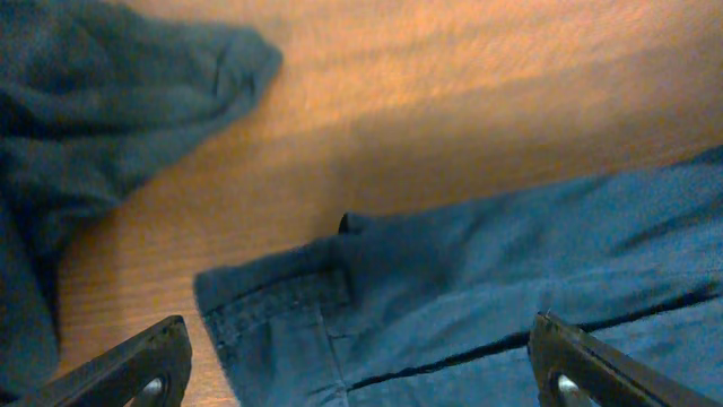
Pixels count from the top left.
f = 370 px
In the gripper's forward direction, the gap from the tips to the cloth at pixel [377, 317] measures 7.8 centimetres.
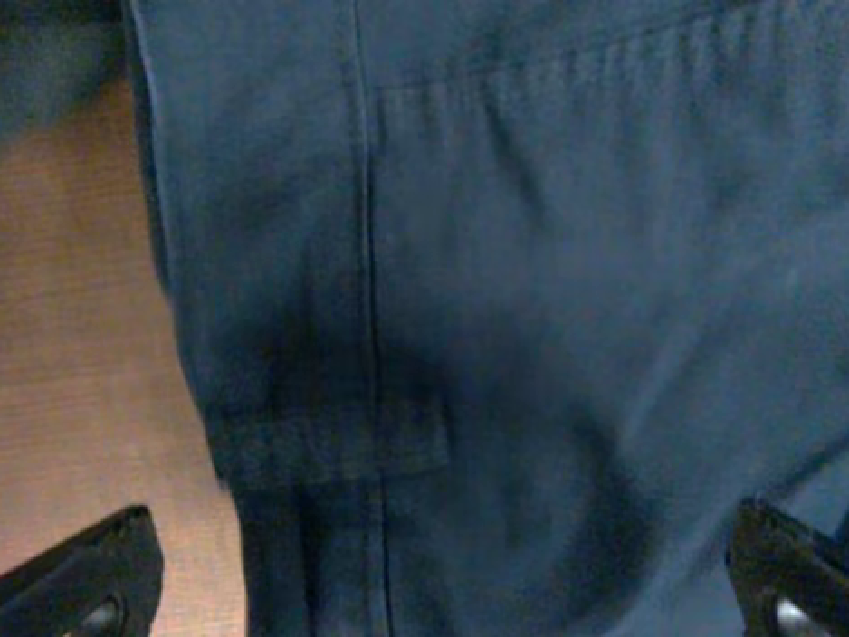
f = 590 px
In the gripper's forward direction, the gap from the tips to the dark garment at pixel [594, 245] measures 8.5 centimetres.
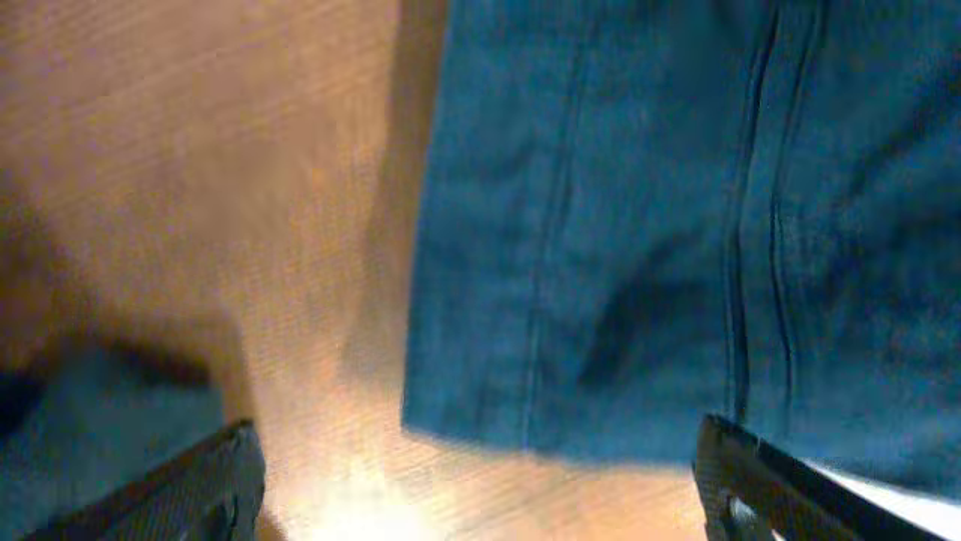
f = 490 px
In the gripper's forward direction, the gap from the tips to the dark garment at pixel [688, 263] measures 6.7 centimetres.
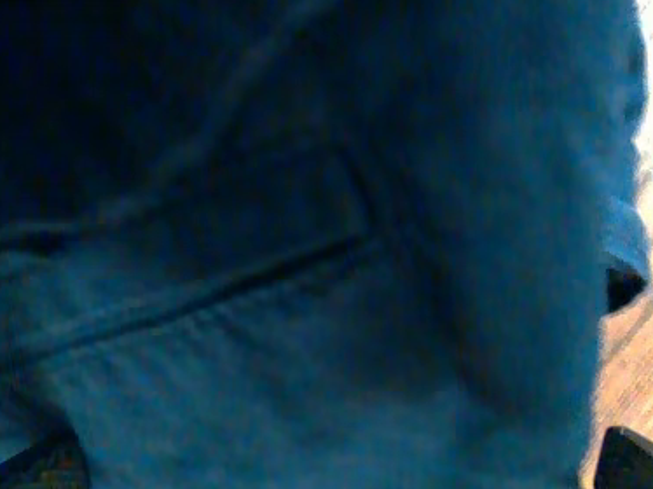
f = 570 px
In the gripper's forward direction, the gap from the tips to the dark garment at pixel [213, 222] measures 2.8 centimetres.
